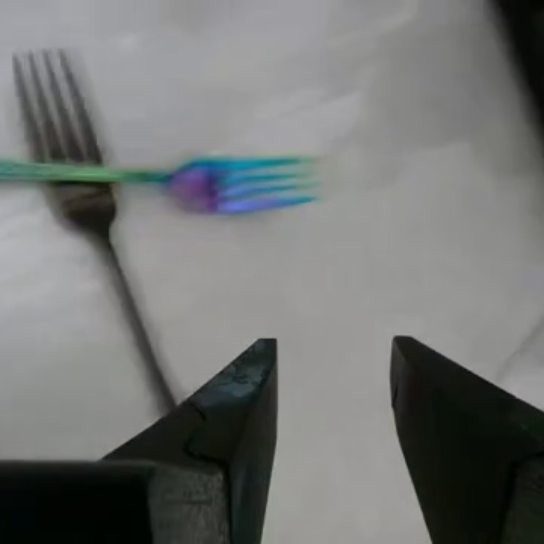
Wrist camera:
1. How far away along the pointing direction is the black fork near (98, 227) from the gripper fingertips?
9.7 cm
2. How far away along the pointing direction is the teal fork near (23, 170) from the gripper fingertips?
9.2 cm
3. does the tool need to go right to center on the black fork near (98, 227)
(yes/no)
No
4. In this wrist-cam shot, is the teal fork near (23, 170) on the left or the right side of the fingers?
Left
